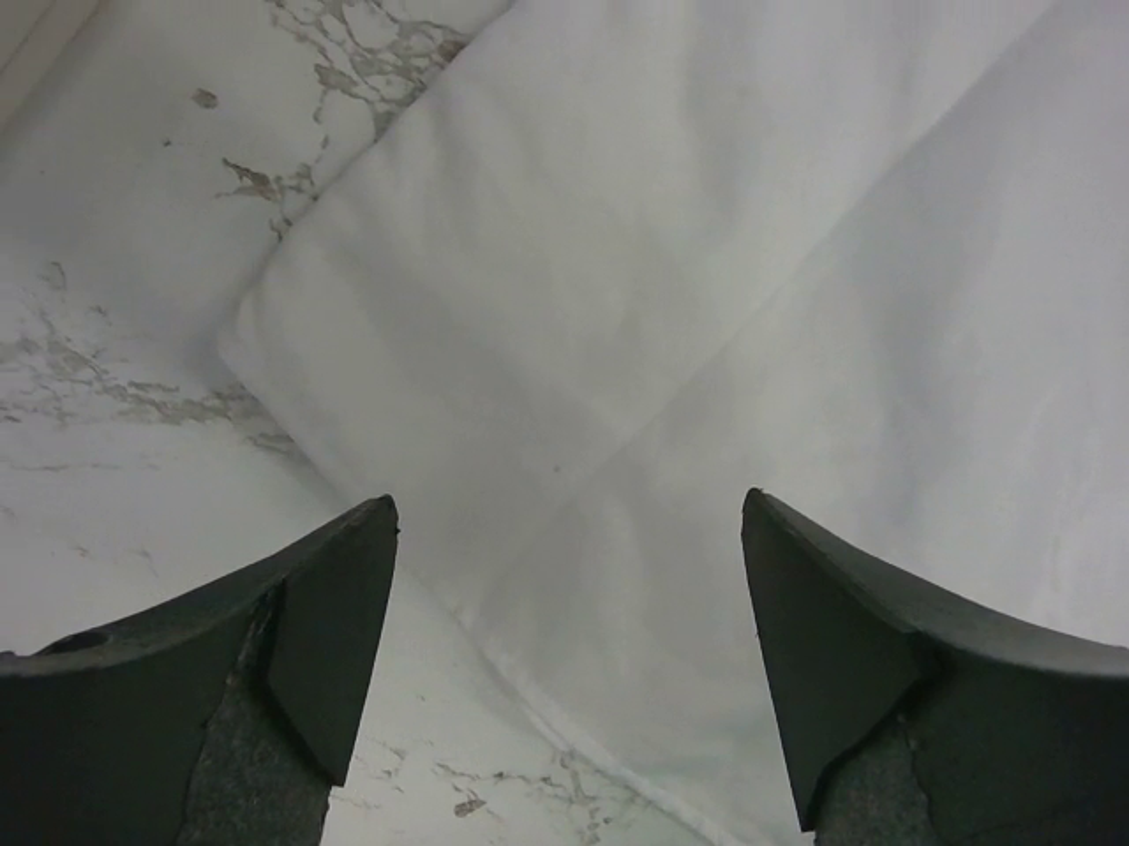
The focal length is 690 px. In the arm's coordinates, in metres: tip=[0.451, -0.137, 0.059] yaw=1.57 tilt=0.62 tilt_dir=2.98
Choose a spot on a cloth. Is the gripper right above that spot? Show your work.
Cloth: pixel (680, 254)
Spot straight below the gripper: (549, 447)
Gap right in the picture ≈ 0.035 m
Gap up in the picture ≈ 0.053 m
Picture right, in the arm's axes = (cos(yaw), sin(yaw)) = (cos(1.57), sin(1.57)) = (0.001, 1.000)
Picture up, in the arm's axes = (-sin(yaw), cos(yaw)) = (-1.000, 0.001)
Move = gap right × picture right + gap up × picture up = 0.035 × (0.001, 1.000) + 0.053 × (-1.000, 0.001) = (-0.053, 0.035) m
Goal = tip + move = (0.451, -0.137) + (-0.053, 0.035) = (0.398, -0.102) m
Distance to move = √((-0.053)² + 0.035²) = 0.064 m
Lined up (within 0.02 m)? 0.064 ≥ 0.02, so no
